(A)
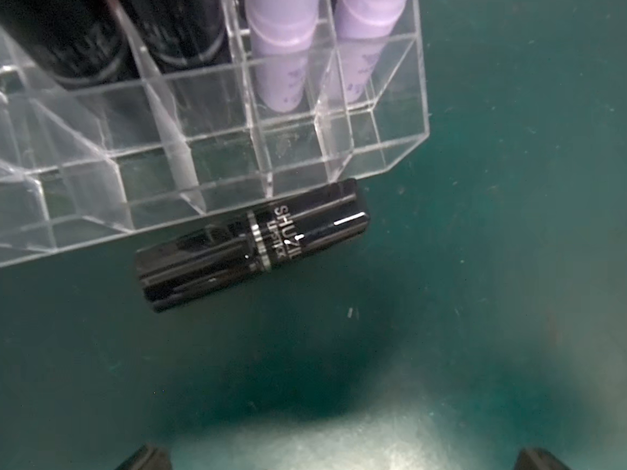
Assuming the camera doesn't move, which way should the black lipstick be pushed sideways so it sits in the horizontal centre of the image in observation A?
right
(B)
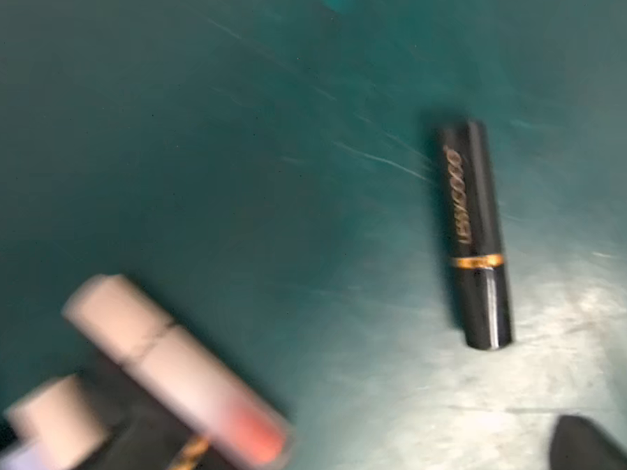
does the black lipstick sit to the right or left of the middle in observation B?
right
